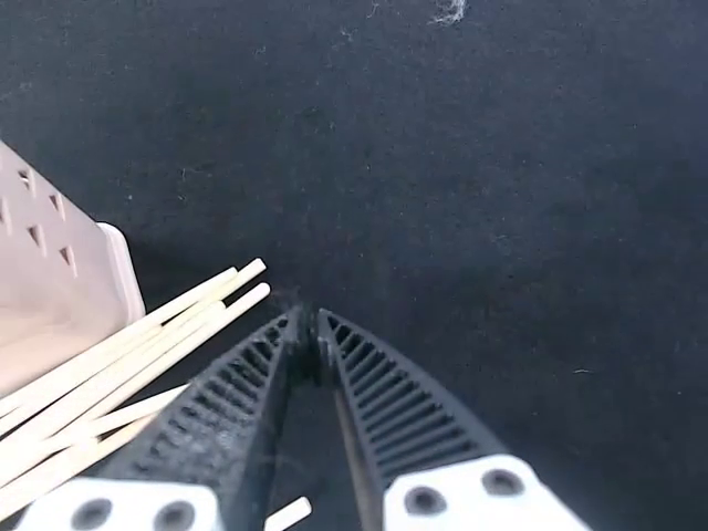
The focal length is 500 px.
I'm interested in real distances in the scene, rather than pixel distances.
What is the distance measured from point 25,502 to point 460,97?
0.25 meters

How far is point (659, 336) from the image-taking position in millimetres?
177

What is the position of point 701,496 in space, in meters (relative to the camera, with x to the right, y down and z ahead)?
(0.111, 0.074, 0.156)

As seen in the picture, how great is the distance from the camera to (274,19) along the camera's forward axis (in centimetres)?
28.2

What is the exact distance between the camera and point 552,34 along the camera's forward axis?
0.787ft

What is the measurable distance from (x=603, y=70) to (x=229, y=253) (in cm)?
18.7

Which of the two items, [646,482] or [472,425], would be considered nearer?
[472,425]

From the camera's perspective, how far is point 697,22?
22.7 cm

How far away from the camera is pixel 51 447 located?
0.655 feet

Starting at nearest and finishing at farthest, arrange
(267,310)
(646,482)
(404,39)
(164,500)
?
(164,500) < (646,482) < (267,310) < (404,39)

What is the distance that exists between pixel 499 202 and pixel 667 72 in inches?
3.79

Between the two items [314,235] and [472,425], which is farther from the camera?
[314,235]

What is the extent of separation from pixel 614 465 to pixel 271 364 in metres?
0.12

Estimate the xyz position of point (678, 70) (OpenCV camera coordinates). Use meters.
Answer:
(0.144, -0.082, 0.219)

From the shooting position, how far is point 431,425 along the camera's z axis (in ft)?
0.31

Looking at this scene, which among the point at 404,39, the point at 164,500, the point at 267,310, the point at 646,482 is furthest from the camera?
the point at 404,39

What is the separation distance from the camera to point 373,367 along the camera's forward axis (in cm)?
11.3

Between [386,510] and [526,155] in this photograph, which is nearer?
[386,510]

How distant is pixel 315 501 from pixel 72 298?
4.49 inches

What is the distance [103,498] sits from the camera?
7.4 cm

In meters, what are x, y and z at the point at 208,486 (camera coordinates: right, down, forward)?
(-0.022, 0.036, 0.079)

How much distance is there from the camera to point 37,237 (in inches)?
6.76

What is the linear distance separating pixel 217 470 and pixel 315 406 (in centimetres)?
11.0
